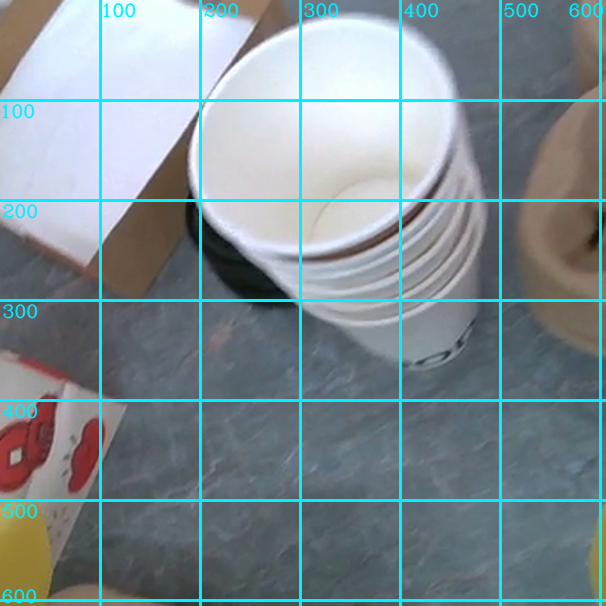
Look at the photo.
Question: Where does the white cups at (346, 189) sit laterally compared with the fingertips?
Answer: Right 12 mm

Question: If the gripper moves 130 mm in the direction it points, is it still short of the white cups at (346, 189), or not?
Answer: Yes

